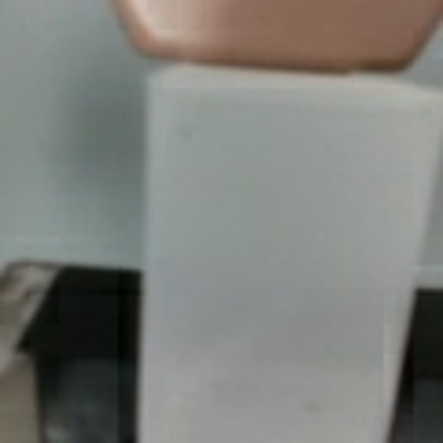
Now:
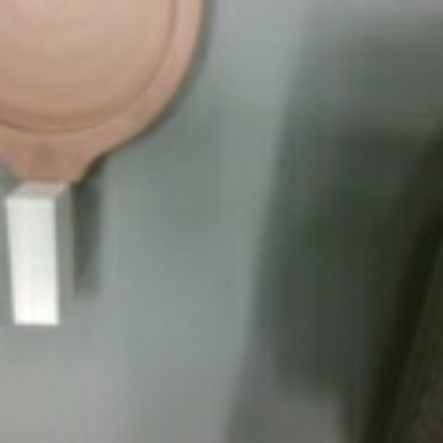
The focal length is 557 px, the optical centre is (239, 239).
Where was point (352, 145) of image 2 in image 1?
out of view
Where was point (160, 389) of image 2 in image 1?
out of view
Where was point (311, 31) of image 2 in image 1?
out of view
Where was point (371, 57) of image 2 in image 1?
out of view
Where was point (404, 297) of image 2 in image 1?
out of view
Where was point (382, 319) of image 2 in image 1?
out of view
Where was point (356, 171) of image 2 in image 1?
out of view
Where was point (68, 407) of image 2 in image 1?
out of view
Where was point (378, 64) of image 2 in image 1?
out of view
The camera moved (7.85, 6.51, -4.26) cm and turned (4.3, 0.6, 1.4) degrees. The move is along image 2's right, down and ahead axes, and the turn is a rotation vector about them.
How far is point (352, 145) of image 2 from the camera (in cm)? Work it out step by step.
Same point in image 1: out of view, so can't triangulate
Estimated depth: about 27.2 cm
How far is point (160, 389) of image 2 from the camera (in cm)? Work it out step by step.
Same point in image 1: out of view, so can't triangulate
Estimated depth: about 31.5 cm
